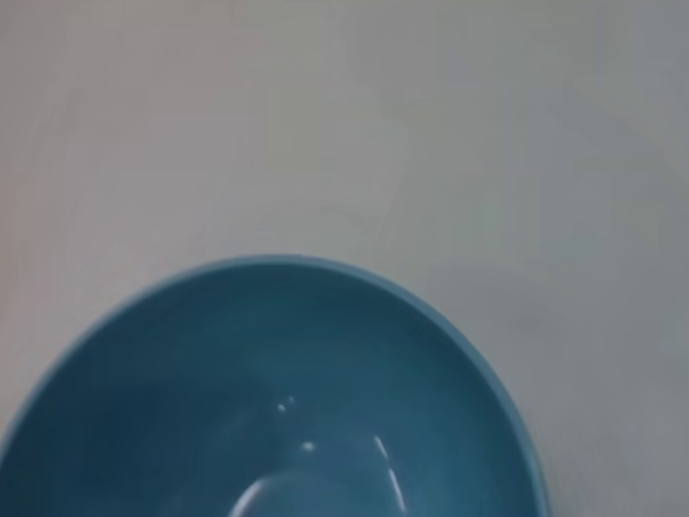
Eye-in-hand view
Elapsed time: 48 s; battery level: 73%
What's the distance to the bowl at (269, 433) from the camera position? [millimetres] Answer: 245 millimeters
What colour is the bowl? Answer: Dark teal blue
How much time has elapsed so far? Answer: 48 s
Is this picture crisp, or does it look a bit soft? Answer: A bit soft and blurry
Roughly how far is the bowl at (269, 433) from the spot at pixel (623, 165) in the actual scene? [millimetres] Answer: 147 millimeters
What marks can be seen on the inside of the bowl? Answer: There are a few small, bright glints of reflected light on its smooth inside.
